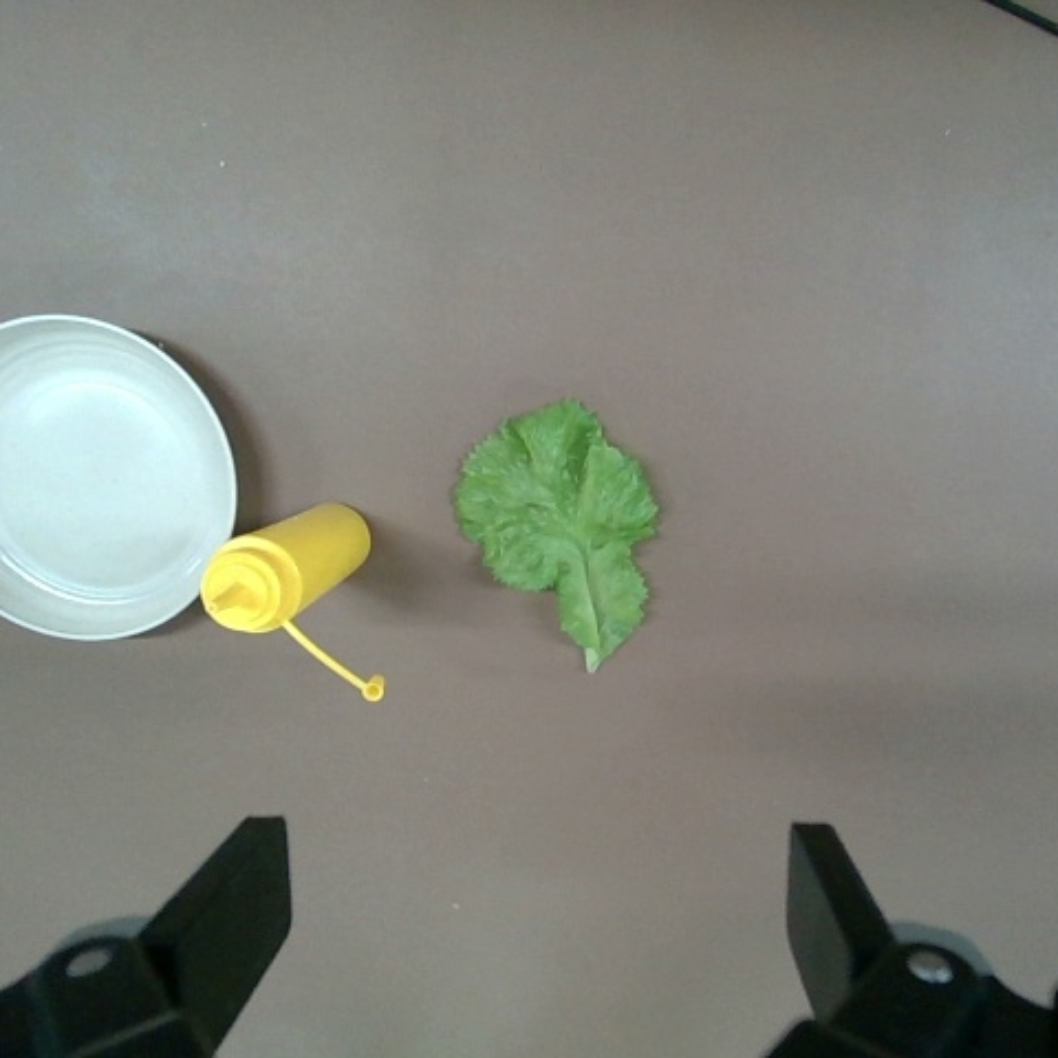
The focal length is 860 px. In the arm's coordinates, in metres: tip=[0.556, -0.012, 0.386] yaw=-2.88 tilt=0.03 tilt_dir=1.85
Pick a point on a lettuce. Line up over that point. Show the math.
Lettuce: pixel (560, 523)
Where the gripper would land: (579, 542)
Gap right in the picture ~ -0.011 m
Gap up in the picture ~ 0.012 m
Picture right, in the arm's axes = (cos(yaw), sin(yaw)) = (cos(-2.88), sin(-2.88)) = (-0.966, -0.259)
Picture up, in the arm's axes = (-sin(yaw), cos(yaw)) = (0.259, -0.966)
Move = gap right * picture right + gap up * picture up = -0.011 * (-0.966, -0.259) + 0.012 * (0.259, -0.966) = (0.014, -0.009) m
Goal = tip + move = (0.556, -0.012) + (0.014, -0.009) = (0.570, -0.021) m
Distance to move = sqrt(0.014**2 + (-0.009)**2) = 0.017 m
Lined up before moving (within 0.02 m)? 0.017 < 0.02, so yes
